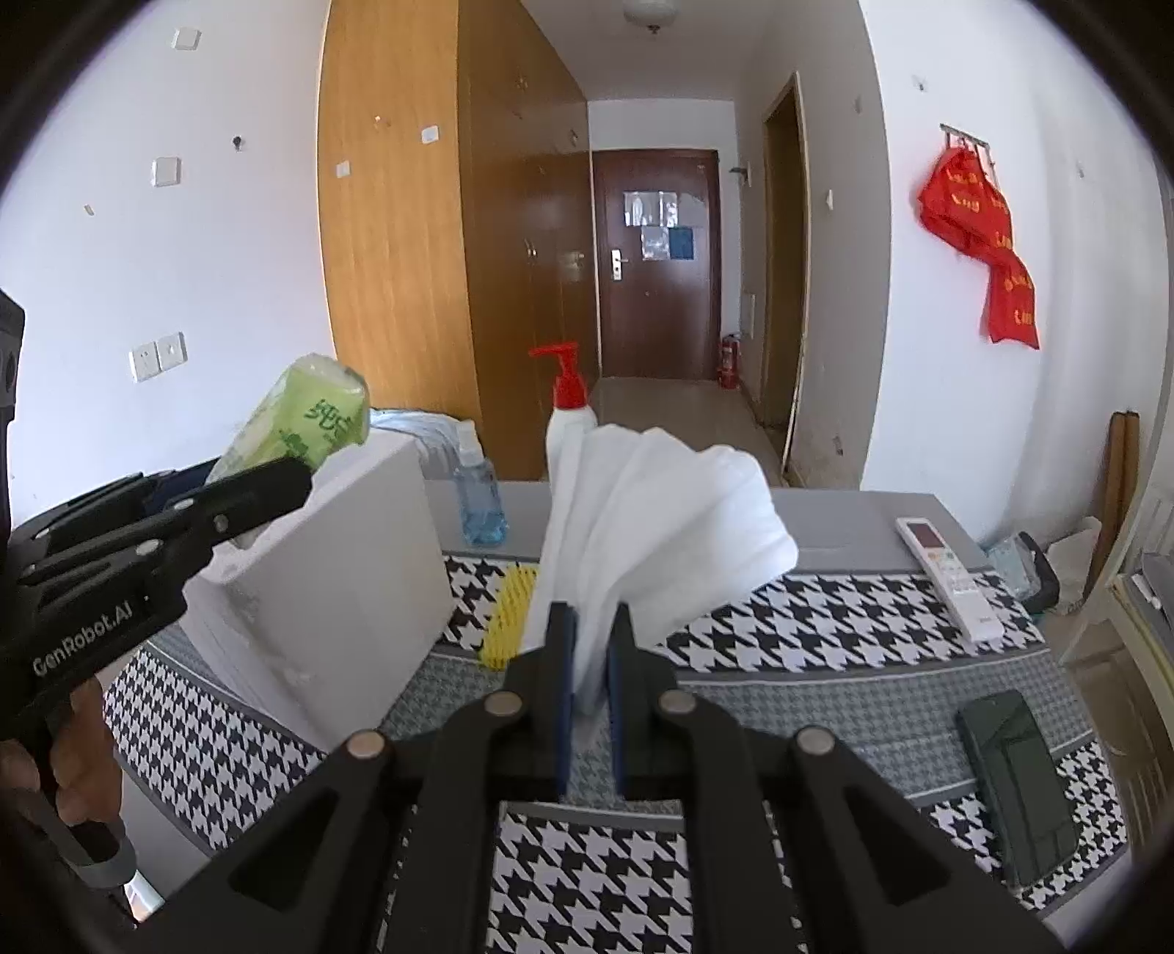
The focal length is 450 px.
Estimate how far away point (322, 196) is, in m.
1.14
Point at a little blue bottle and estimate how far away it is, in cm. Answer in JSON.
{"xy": [478, 500], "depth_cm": 43.7}
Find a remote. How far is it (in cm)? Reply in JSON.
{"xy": [947, 573], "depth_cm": 32.9}
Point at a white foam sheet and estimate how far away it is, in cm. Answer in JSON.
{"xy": [661, 514], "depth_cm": 12.7}
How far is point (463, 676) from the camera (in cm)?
31.0
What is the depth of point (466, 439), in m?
0.41
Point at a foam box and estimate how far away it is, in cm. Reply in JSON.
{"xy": [331, 588], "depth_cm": 22.3}
